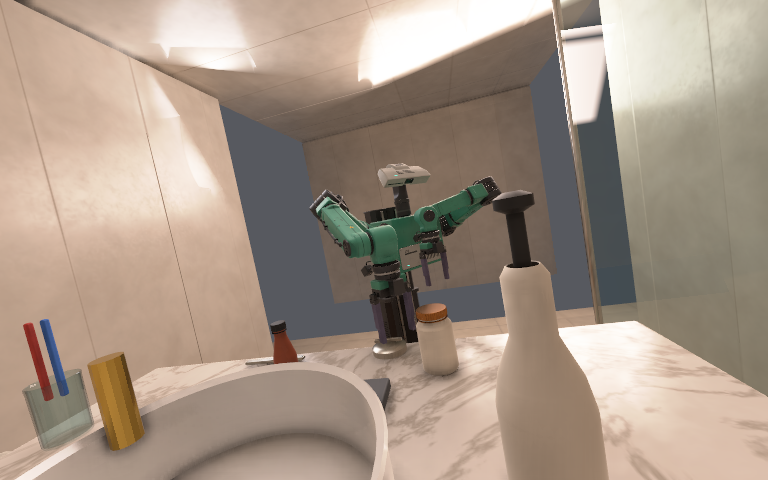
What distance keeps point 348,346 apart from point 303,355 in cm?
237.4

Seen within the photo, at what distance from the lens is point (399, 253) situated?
3.694 feet

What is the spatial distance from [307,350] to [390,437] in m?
2.94

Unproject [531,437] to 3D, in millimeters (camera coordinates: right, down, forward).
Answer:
(129, 172, 259)

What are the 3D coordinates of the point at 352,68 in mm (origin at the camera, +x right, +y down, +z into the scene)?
(-289, -1574, 2726)

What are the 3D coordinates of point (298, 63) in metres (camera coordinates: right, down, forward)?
(-0.715, -1.475, 2.482)

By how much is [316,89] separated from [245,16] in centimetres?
116.4

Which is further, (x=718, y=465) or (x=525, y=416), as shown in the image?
(x=718, y=465)

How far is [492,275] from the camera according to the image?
14.248 ft

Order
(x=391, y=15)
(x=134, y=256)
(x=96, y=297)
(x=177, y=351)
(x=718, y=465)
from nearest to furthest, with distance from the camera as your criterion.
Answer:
1. (x=718, y=465)
2. (x=96, y=297)
3. (x=134, y=256)
4. (x=177, y=351)
5. (x=391, y=15)

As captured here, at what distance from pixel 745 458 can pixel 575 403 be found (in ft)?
0.91

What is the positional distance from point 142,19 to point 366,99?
2155mm

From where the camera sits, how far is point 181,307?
2.05 m

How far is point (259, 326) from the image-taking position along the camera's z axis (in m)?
2.81

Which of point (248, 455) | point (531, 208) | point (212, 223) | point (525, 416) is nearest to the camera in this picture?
point (525, 416)

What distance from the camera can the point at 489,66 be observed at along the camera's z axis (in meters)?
3.22

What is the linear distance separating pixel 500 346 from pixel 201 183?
2560 millimetres

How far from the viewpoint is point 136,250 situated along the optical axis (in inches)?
71.51

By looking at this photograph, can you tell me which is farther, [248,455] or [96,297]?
[96,297]

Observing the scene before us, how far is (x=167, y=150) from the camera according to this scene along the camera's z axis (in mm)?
2151

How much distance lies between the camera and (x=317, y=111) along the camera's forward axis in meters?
3.56

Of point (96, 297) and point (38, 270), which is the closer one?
point (38, 270)

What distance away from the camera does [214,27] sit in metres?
1.90
